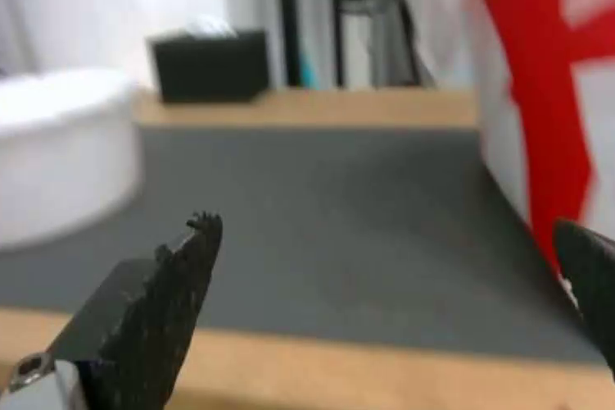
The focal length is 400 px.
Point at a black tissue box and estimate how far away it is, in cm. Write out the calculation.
Pixel: (201, 69)
Endpoints: (156, 70), (268, 65)
Apparent size = sqrt((268 - 156)**2 + (70 - 65)**2) = 112 px
True size ~ 21.7 cm
Depth = focal length * true size / apparent size = 400 * 21.7 / 112 = 77.5 cm
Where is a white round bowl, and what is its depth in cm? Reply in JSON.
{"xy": [51, 140], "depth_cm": 36.1}
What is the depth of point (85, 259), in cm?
38.2
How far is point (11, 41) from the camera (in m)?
0.933
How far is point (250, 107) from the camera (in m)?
0.766
